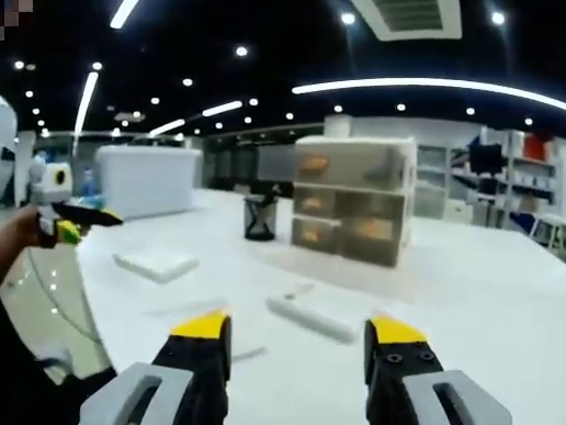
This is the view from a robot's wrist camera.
Say the depth of the point at x=463, y=91.
9.7 ft.

Tell me the distance from the viewpoint to the large white box @ x=150, y=181.
2.4 ft.

2.7 ft: is the pen cup @ x=260, y=216 farther than that from the camera? Write 1 for yes and 0 for no.
0

Which sits further from the lens, the point at x=427, y=131 or the point at x=202, y=167?
The point at x=202, y=167.

